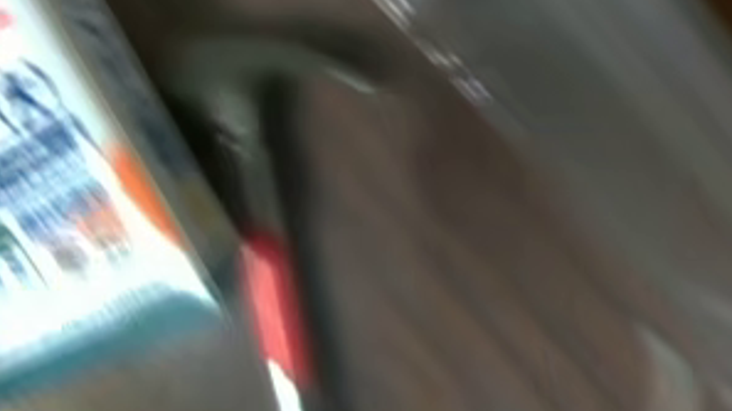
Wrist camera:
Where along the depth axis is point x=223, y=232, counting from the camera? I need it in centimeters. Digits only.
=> 16.9
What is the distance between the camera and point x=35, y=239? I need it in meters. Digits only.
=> 0.156
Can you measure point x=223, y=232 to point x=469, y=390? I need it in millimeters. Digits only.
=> 81
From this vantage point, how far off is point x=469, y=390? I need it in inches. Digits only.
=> 8.2
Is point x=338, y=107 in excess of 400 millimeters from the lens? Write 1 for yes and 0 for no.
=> 0
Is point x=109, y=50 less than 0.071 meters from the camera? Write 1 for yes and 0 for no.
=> 0
